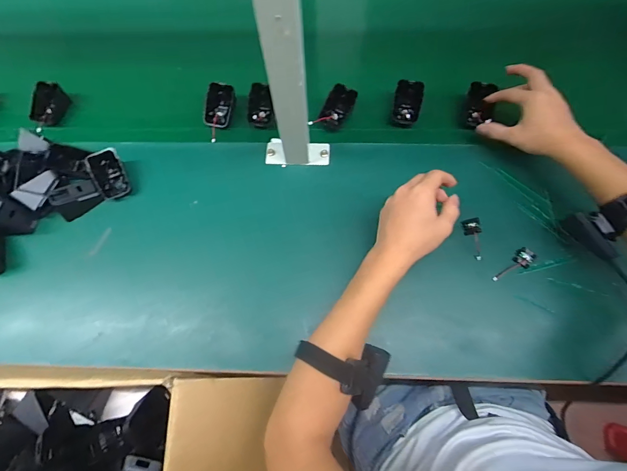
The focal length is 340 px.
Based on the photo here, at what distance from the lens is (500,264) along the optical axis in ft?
1.57

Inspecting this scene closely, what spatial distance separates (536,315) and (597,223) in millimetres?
140

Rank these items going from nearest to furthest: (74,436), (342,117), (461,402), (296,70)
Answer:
1. (296,70)
2. (74,436)
3. (461,402)
4. (342,117)

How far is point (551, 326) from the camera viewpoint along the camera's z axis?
1.487 ft

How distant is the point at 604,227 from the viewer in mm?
427

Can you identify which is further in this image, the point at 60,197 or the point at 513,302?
the point at 60,197

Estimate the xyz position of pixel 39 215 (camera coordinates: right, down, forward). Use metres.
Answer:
(-0.431, -0.032, 0.535)

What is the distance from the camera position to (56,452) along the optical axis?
1.349ft

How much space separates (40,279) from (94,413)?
0.806ft

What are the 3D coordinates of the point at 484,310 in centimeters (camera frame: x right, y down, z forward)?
(23.1, 10.2, 45.9)

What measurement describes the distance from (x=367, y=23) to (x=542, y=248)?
4.978 ft

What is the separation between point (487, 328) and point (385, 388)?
0.19m

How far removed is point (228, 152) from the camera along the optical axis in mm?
551

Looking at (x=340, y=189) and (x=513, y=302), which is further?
(x=340, y=189)

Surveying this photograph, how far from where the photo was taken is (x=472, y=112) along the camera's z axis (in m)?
0.59

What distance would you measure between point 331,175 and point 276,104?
0.17m

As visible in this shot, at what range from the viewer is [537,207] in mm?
509

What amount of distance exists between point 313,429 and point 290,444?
2.5 cm

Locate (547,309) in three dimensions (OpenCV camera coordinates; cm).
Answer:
(31.4, 9.9, 45.6)

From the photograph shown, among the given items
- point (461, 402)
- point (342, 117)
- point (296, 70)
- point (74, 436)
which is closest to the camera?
point (296, 70)

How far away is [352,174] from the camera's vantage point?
56.0 centimetres

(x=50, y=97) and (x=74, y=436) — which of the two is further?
(x=50, y=97)

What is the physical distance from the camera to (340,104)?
22.60 inches
